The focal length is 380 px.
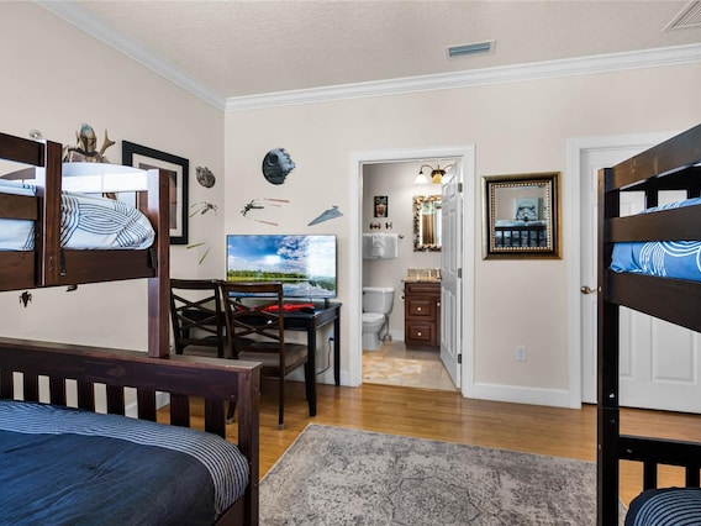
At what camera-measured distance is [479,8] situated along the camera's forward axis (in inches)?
84.6

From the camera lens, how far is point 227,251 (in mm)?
3423

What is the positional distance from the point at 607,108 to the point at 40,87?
3584 millimetres

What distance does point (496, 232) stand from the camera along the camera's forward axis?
9.73ft

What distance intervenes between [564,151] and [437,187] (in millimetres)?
2087

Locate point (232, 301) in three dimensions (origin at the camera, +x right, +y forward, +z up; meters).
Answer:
(-0.77, 2.50, -0.25)

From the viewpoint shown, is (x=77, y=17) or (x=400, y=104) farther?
(x=400, y=104)

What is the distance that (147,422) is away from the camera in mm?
1222

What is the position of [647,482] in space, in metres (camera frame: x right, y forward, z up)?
(0.94, 1.20, -0.69)

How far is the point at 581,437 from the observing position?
7.72 ft

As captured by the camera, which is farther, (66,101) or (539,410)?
(539,410)

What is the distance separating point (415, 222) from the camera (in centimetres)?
490

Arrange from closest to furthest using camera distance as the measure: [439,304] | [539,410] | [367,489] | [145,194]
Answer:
[145,194] < [367,489] < [539,410] < [439,304]

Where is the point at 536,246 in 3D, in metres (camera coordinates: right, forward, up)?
(1.41, 2.89, 0.13)

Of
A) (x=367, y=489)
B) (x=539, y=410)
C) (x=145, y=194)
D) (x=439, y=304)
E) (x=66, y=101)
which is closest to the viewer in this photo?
(x=145, y=194)

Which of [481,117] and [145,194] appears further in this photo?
[481,117]

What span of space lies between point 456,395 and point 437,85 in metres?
2.48

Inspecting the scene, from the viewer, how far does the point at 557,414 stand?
8.89 ft

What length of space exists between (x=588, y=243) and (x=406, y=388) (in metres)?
1.83

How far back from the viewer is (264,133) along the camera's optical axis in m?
3.48

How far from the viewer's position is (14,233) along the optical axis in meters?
0.89

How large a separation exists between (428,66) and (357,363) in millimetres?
2446

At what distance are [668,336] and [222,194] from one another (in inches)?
149
